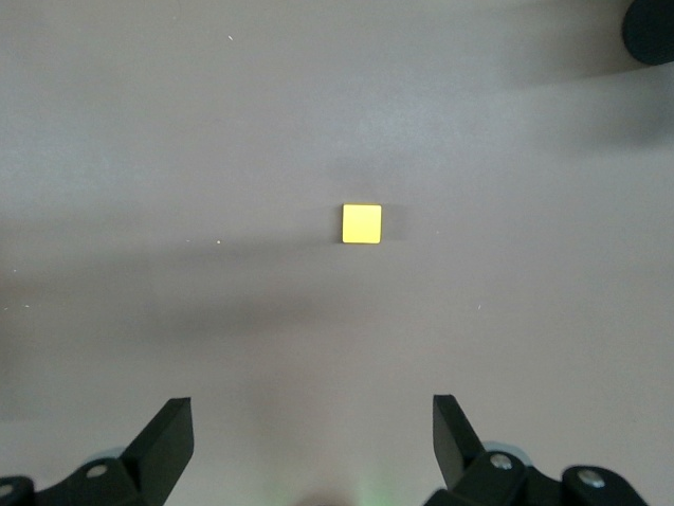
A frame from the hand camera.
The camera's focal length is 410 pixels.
In this image, the depth of the yellow block located at (x=361, y=223) is roughly 538 mm.
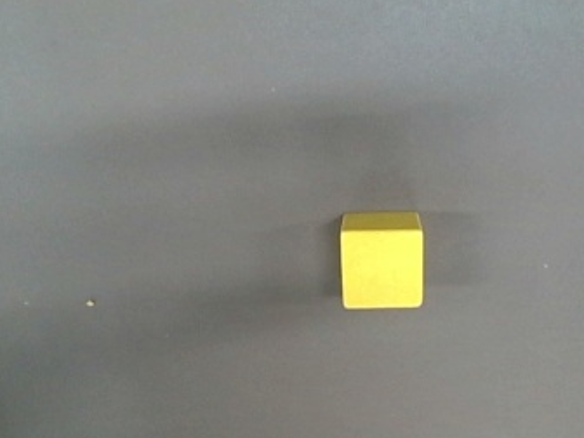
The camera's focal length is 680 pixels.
In this image, the depth of the yellow block located at (x=383, y=258) is roughly 405 mm.
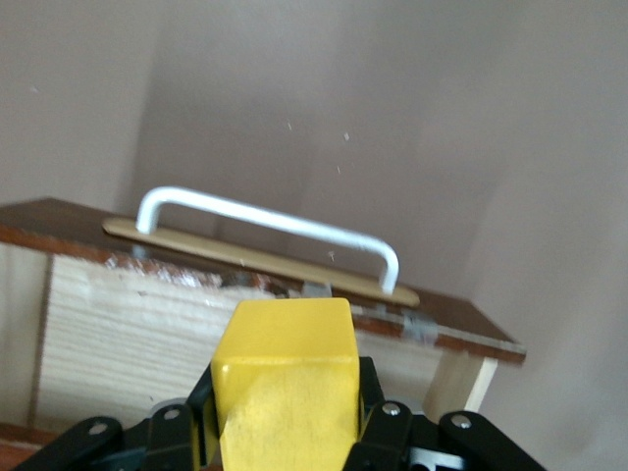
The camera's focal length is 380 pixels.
In this image, the depth of the yellow block located at (x=284, y=377) is roughly 128 mm.
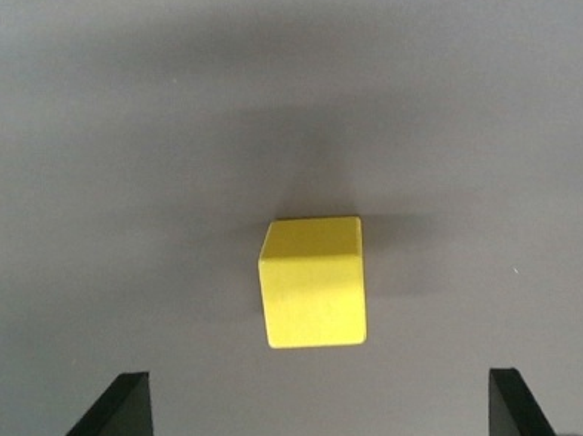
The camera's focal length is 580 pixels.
In this image, the depth of the block located at (x=312, y=281) is roughly 282 mm.
